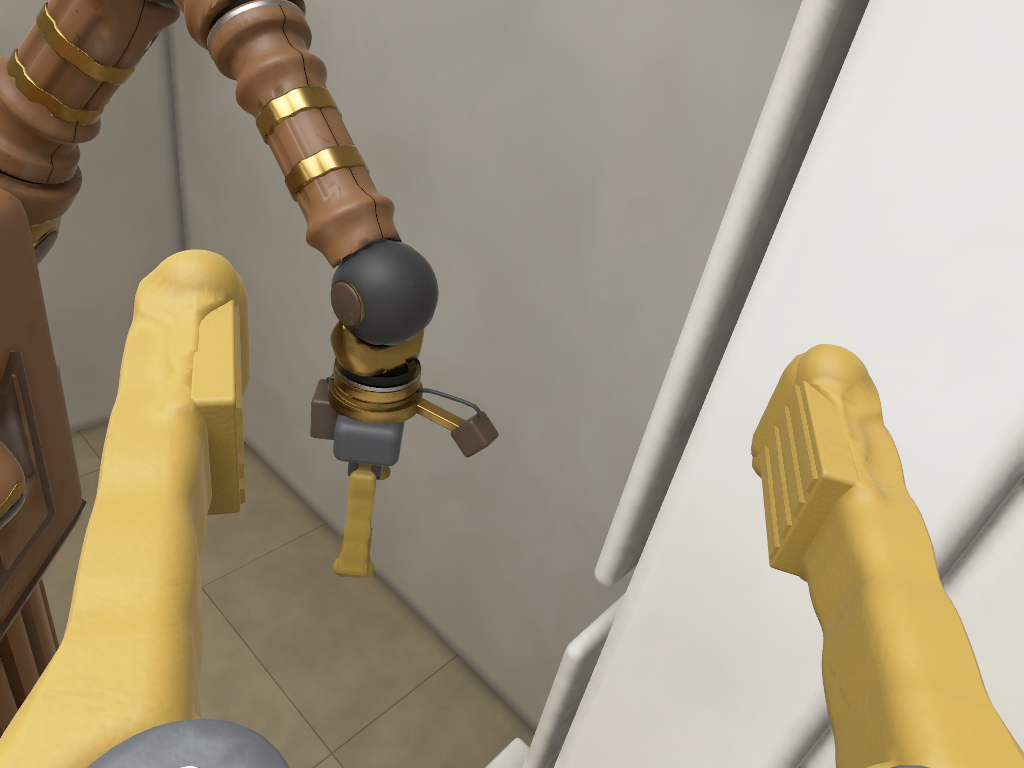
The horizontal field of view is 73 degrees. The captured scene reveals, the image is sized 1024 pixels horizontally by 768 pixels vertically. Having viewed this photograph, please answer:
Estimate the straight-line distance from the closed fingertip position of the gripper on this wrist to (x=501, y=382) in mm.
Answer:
1277

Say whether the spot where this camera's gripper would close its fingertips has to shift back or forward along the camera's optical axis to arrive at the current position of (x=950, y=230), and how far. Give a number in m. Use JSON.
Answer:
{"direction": "forward", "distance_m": 0.135}

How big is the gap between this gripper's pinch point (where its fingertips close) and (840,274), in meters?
0.224

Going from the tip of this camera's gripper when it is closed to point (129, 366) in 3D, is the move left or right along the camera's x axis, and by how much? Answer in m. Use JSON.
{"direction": "left", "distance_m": 0.055}

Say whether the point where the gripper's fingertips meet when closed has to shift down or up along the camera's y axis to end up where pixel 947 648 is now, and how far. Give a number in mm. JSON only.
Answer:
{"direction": "down", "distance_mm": 35}

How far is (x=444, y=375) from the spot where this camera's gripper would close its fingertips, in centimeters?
140.5

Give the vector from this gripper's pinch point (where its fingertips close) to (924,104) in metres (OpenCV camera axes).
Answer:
(0.156, -0.102, 0.128)

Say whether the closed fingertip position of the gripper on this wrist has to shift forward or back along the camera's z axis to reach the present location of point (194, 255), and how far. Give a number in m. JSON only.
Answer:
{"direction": "back", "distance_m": 0.023}

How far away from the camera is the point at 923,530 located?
0.099m

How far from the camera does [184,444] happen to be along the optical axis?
0.285ft

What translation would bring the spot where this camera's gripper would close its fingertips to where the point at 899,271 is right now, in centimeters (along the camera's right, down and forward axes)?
(15.9, -4.2, 15.1)

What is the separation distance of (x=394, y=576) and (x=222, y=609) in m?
0.456

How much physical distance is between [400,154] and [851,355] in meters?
1.395

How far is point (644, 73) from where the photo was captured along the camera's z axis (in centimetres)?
100.5

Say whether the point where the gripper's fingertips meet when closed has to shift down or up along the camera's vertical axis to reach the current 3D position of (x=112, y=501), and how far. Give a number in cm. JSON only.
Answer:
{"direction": "down", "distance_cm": 1.8}

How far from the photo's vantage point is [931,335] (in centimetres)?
28.6

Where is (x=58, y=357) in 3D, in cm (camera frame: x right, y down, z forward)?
(-138.9, -8.1, 211.9)

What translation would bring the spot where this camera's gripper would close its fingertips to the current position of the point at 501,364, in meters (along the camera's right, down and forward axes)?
(-0.023, -0.035, 1.261)

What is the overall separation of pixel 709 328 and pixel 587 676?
36.3 centimetres

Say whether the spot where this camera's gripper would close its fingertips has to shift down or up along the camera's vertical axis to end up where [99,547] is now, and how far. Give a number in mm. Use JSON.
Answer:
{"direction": "down", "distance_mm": 21}
